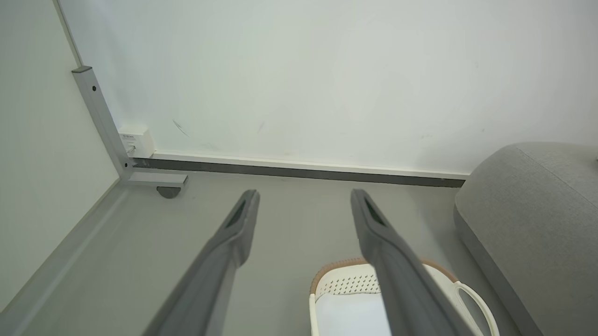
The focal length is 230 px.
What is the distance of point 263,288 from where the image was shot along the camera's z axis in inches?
21.18

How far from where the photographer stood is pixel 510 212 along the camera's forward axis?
49.2cm

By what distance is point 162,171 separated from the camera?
819 millimetres

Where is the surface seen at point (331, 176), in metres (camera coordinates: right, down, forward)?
(0.123, -0.008, 0.878)

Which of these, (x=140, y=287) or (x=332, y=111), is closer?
(x=140, y=287)

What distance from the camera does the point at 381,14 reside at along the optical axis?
22.35 inches

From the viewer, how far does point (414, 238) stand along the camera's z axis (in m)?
0.697

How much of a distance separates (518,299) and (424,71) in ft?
2.022

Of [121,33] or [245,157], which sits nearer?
[121,33]

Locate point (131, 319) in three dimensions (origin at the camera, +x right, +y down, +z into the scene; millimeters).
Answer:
(-351, 297, 458)

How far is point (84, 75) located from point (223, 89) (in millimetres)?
321

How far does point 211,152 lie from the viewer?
814 millimetres

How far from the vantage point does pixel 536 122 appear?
750 millimetres

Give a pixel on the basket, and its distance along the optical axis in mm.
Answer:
[340, 284], 474 mm

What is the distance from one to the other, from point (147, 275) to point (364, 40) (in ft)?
2.677

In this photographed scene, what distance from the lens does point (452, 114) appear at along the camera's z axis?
733 mm

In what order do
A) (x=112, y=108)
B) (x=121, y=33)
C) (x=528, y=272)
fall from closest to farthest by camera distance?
(x=528, y=272) → (x=121, y=33) → (x=112, y=108)

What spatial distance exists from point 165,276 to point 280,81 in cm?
60.2
